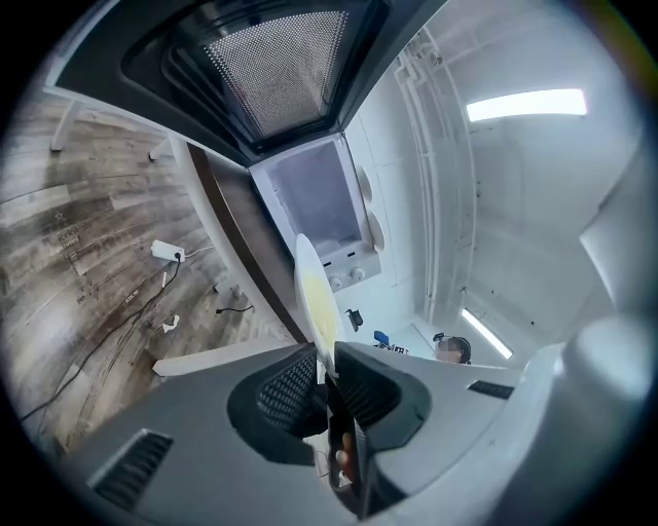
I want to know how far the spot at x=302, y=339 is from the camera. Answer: Somewhere near 30.7 cm.
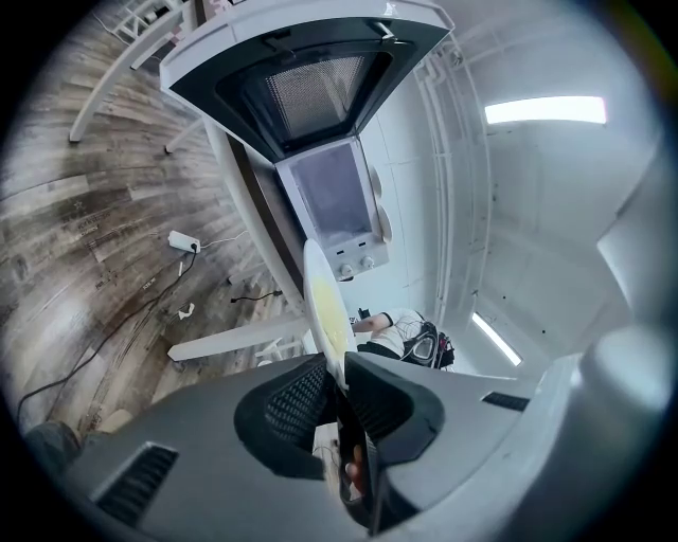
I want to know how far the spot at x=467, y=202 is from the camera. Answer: Somewhere near 219.9 cm.
